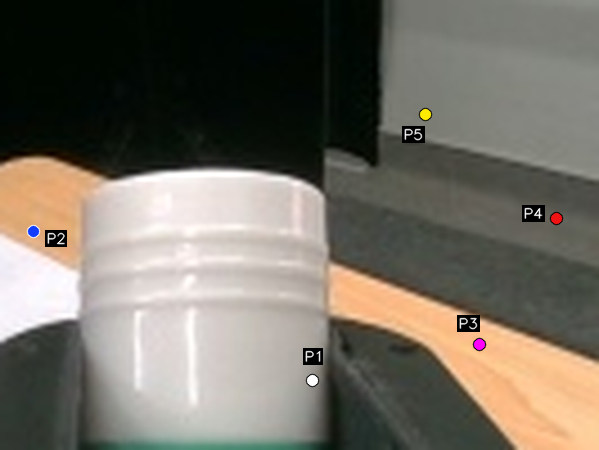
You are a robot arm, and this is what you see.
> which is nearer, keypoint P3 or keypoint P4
Keypoint P3 is nearer.
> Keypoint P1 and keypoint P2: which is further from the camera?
Keypoint P2 is further away.
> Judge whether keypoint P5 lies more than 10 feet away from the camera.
No
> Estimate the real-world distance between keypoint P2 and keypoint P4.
roughly 4.6 feet
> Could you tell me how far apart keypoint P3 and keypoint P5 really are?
My estimate is 5.0 feet.
